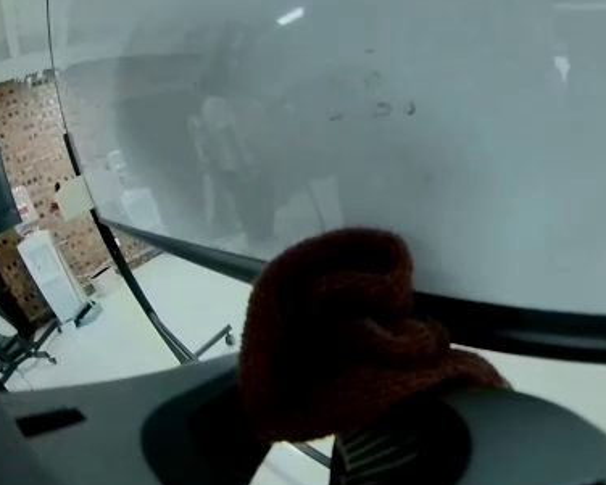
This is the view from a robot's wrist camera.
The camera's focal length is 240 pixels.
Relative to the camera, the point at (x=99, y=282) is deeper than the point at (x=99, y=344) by 0.54 metres.
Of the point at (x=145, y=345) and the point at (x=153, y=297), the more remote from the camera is the point at (x=153, y=297).
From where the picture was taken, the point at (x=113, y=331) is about 1.71 metres away.
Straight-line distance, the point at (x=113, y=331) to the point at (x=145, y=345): 0.43 metres.
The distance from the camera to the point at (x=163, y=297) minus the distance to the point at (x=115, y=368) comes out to 0.58 metres.
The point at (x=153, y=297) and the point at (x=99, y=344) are 0.62 metres apart.
